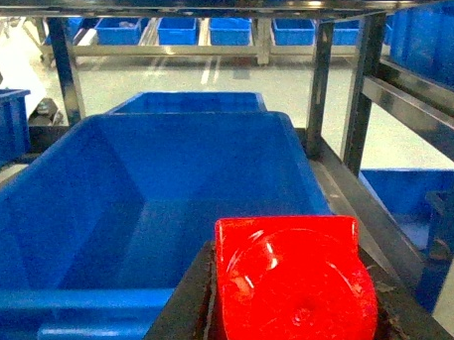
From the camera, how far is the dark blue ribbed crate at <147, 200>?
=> ~0.729 m.
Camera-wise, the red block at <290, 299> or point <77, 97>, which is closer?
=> The red block at <290, 299>.
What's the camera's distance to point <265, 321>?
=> ~0.068 m.
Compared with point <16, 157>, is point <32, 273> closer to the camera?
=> Yes.
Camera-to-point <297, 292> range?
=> ~0.068 m.
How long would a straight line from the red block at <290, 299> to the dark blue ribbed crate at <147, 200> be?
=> ~0.680 m.
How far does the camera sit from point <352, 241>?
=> ~0.077 m.
